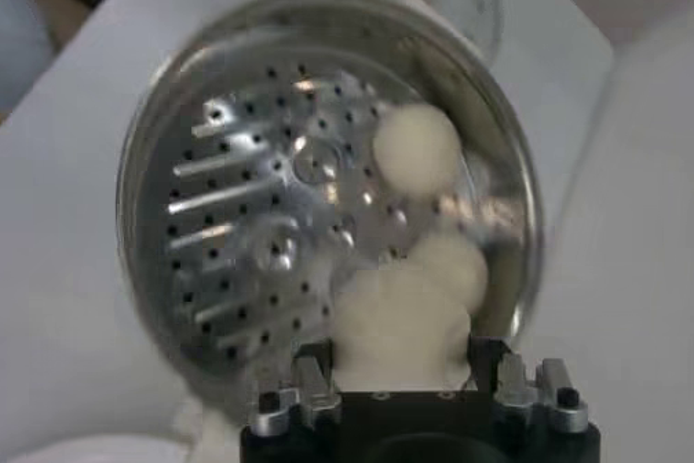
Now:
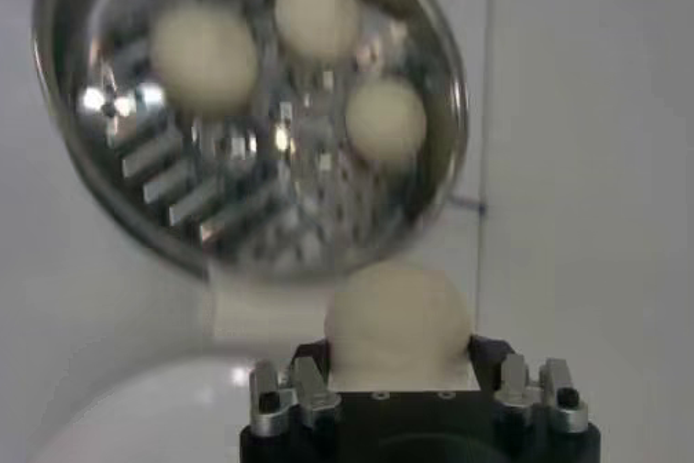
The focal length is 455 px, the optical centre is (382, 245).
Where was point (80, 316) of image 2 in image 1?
[63, 348]
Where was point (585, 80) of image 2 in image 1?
[652, 287]
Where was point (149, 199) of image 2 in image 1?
[180, 285]
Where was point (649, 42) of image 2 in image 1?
out of view
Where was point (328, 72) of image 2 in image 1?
[406, 207]
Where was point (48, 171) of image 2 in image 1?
[98, 193]
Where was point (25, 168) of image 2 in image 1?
[77, 183]
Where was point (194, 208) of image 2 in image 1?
[221, 308]
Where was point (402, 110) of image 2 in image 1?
[466, 275]
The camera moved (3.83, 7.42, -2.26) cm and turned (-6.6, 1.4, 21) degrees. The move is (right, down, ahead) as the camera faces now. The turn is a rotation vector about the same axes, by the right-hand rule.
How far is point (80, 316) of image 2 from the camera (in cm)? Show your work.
Same point in image 1: (63, 348)
Lens distortion: small
With the camera's turn undone = (63, 348) rotated by (6.6, -1.4, -21) degrees = (105, 403)
Parallax in y = 403 - 316 = 87 px
Pixels from centre = 403 - 245 = 158 px
Depth = (focal length * move down - pixels from centre * move ahead) / parallax = (455 * 7.42 - 158 * (-2.26)) / 87 = (3376.1 - (-357.08)) / 87 = 3733.18 / 87 = 42.9 cm
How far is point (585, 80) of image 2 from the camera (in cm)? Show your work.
Same point in image 1: (652, 287)
Lens distortion: small
With the camera's turn undone = (652, 287) rotated by (6.6, -1.4, -21) degrees = (627, 139)
Parallax in y = 139 - 80 = 59 px
Pixels from centre = 139 - 245 = -106 px
Depth = (focal length * move down - pixels from centre * move ahead) / parallax = (455 * 7.42 - (-106) * (-2.26)) / 59 = (3376.1 - 239.56) / 59 = 3136.54 / 59 = 53.2 cm
